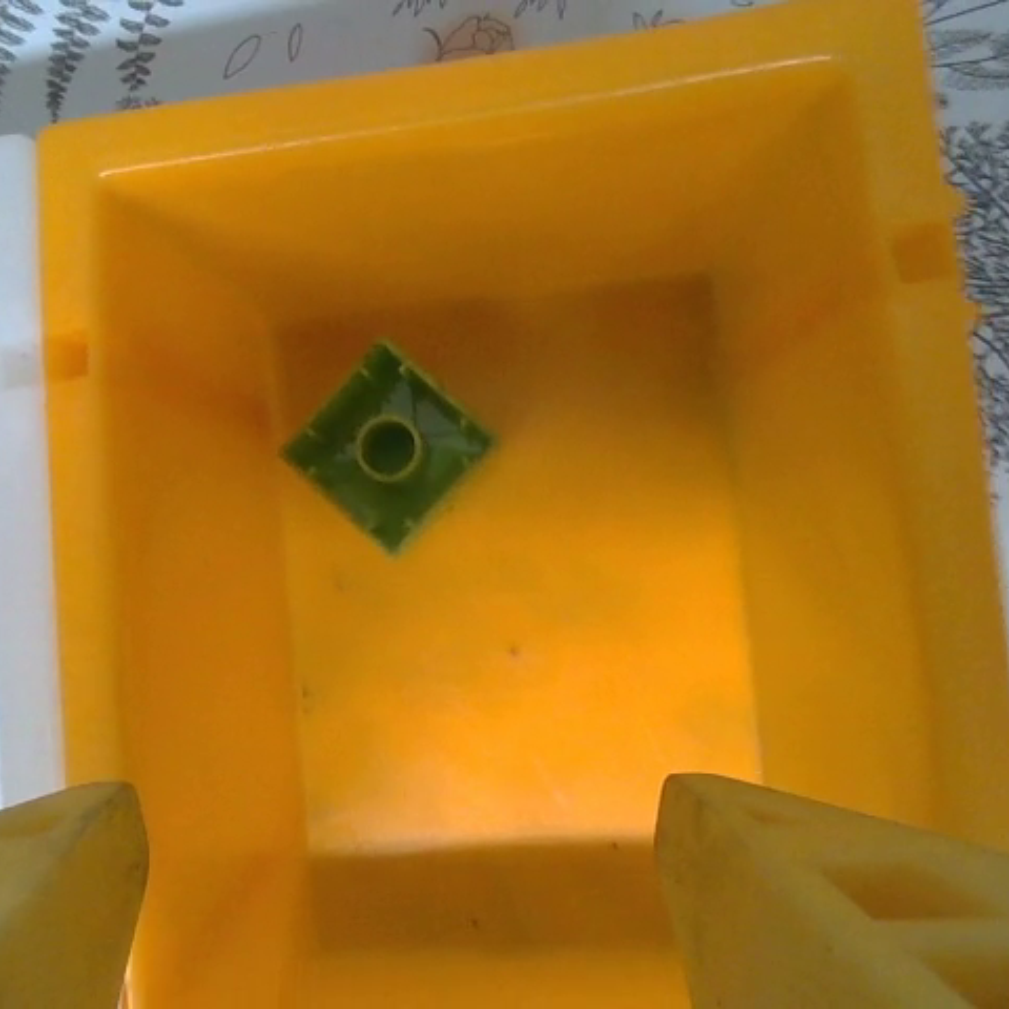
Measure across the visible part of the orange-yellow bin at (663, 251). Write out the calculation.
True span ≈ 11.9 cm
Edge pixels: (60, 580), (983, 474)
Span in the image = √((983 - 60)² + (580 - 474)²) = 929 px
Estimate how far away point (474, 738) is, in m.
0.179
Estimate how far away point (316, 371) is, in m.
0.183
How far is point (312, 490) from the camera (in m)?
0.186
